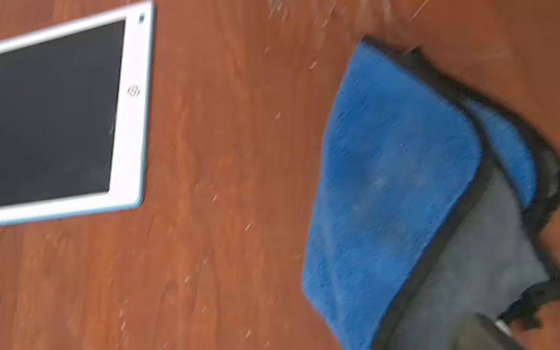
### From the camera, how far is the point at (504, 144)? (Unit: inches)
12.2 inches

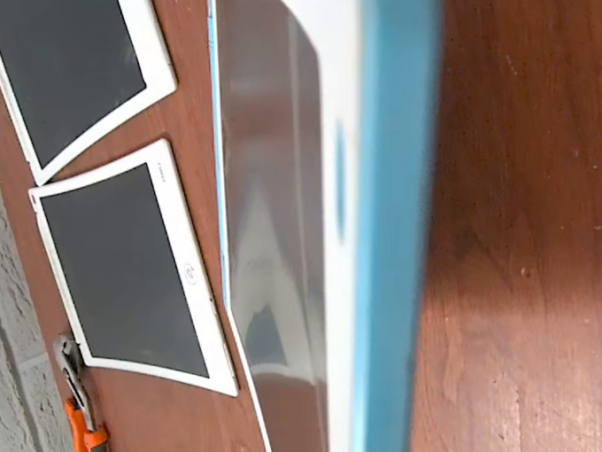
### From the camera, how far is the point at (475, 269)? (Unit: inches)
8.9 inches

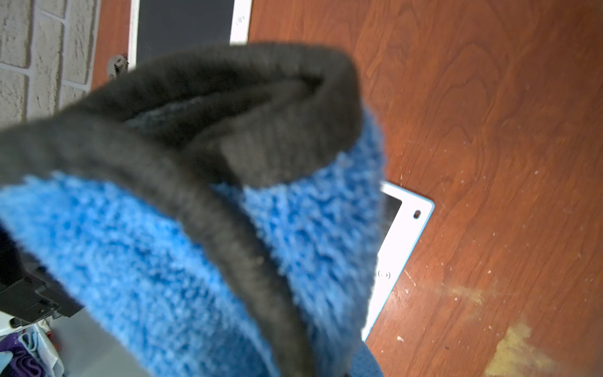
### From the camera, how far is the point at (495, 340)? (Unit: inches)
8.4 inches

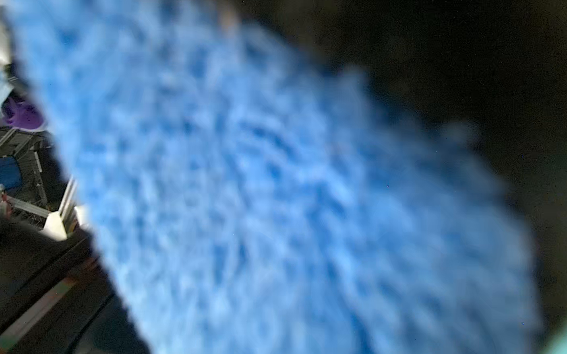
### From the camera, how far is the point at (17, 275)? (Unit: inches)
4.9 inches

